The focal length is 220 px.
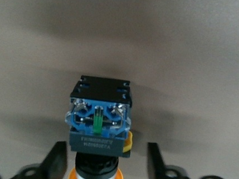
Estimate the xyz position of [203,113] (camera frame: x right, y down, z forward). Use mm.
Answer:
(58, 17, 149)

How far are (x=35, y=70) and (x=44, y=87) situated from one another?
0.013 m

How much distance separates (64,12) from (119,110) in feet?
0.211

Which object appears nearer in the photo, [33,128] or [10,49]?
[10,49]

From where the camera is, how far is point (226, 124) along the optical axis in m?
0.152

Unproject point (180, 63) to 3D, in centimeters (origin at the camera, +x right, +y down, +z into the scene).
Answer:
(3.8, -1.6, 13.2)

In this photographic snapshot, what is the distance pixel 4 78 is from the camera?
0.472ft

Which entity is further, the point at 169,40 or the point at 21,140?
the point at 21,140

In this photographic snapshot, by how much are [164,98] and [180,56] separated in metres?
0.031

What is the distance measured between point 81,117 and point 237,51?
10.0 cm

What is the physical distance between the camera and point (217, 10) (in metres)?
0.115

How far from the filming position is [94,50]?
131 mm

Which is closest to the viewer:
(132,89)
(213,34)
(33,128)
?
(213,34)

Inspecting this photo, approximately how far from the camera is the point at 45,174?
12.4cm

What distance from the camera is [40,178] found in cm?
11.7

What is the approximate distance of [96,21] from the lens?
0.122m

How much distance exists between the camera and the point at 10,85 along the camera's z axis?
5.76 inches

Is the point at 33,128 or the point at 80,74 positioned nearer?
the point at 80,74

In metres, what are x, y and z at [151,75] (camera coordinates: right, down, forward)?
(0.021, -0.009, 0.137)

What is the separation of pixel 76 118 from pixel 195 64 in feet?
0.258

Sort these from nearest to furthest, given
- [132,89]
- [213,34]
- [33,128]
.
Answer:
1. [213,34]
2. [132,89]
3. [33,128]

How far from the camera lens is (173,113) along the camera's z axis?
0.491ft

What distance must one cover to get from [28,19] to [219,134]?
149 mm
